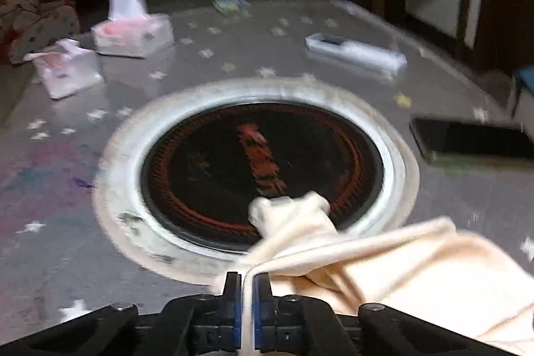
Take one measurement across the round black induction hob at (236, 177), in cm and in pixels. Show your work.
True size ≈ 23.1 cm
Endpoints: (143, 198), (375, 147)
Apparent size = sqrt((375 - 143)^2 + (198 - 147)^2) = 238 px
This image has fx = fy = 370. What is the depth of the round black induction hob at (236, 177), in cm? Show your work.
Depth = focal length * true size / apparent size = 370 * 23.1 / 238 = 35.9 cm
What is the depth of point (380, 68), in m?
0.49
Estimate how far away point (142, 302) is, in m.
0.24
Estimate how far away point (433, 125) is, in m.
0.36
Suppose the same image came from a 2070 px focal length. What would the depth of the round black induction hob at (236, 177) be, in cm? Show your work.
Depth = focal length * true size / apparent size = 2070 * 23.1 / 238 = 200.9 cm
